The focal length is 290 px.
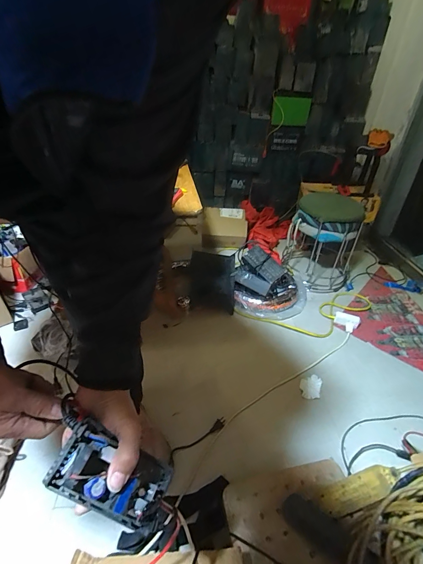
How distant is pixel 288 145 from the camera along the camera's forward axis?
1750mm

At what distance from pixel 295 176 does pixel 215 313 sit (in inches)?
42.12

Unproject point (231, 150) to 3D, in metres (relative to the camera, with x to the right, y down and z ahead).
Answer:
(0.124, -0.817, 1.829)

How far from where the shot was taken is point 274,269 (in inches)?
54.67

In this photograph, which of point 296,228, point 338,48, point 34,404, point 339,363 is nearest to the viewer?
point 34,404

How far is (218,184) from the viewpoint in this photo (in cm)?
193.0

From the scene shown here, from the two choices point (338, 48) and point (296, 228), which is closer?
point (296, 228)

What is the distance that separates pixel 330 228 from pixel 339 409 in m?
0.732

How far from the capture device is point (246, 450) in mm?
856

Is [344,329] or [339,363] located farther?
[344,329]

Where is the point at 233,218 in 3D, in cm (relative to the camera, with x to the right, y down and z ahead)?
(12.4, -36.5, 168.4)

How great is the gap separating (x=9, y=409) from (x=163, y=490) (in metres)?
0.202

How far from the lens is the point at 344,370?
3.592 feet

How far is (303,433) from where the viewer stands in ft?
2.946

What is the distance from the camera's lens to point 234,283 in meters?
1.362

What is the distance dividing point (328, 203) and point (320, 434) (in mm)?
1054

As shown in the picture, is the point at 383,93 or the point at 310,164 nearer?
the point at 383,93

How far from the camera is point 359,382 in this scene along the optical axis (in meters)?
1.054

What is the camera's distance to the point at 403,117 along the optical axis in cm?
148.4

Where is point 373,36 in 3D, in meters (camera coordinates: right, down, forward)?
(0.843, -1.274, 1.532)

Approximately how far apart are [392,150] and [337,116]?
0.378 meters

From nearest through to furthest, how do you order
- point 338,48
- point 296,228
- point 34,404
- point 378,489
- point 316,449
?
point 34,404 → point 378,489 → point 316,449 → point 296,228 → point 338,48

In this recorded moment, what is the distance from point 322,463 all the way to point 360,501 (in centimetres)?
11.7
